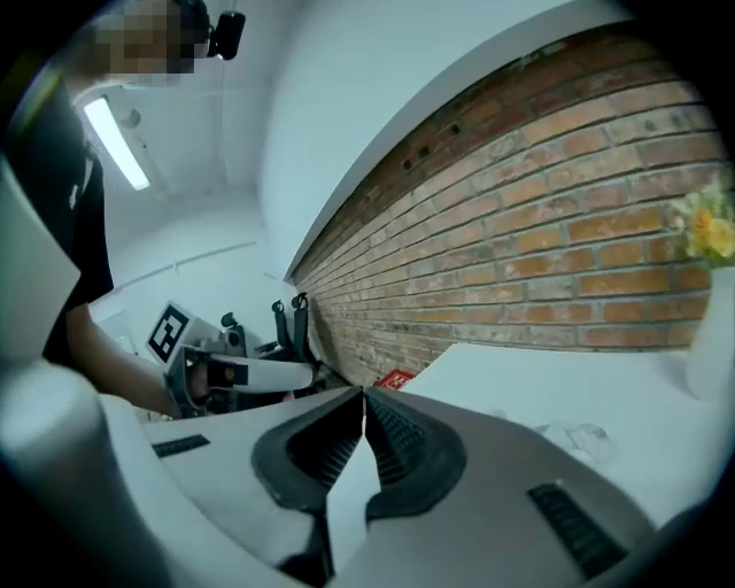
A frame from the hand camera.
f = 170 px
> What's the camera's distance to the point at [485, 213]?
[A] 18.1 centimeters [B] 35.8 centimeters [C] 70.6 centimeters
[B] 35.8 centimeters
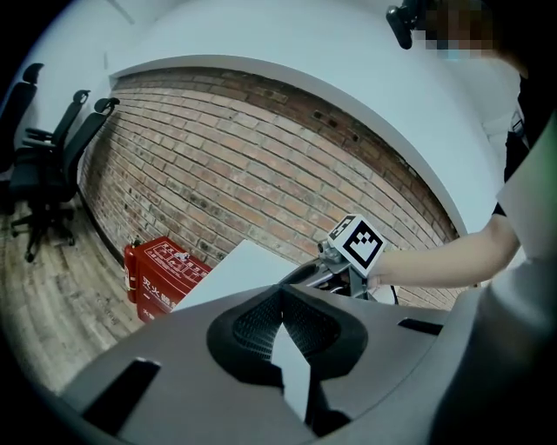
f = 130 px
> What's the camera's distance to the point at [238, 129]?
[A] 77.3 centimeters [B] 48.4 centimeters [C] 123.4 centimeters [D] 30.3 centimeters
[B] 48.4 centimeters
